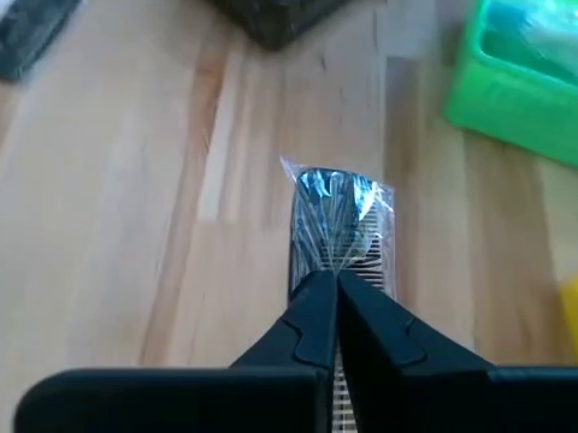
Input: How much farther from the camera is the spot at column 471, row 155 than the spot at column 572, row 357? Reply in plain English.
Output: How much farther the spot at column 471, row 155 is than the spot at column 572, row 357 from the camera: 0.033 m.
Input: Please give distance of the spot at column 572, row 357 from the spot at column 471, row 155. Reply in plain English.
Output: The distance separating the spot at column 572, row 357 and the spot at column 471, row 155 is roughly 0.106 m.
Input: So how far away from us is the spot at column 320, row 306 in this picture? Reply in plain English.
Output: The spot at column 320, row 306 lies at roughly 0.081 m from the camera.
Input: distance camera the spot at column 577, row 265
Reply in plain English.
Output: The spot at column 577, row 265 lies at roughly 0.186 m from the camera.
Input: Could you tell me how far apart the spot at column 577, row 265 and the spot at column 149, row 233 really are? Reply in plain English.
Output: distance from the spot at column 577, row 265 to the spot at column 149, row 233 is roughly 0.204 m
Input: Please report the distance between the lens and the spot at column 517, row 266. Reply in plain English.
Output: The range from the camera to the spot at column 517, row 266 is 0.183 m.
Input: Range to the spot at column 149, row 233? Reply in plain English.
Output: The depth at the spot at column 149, row 233 is 0.175 m.
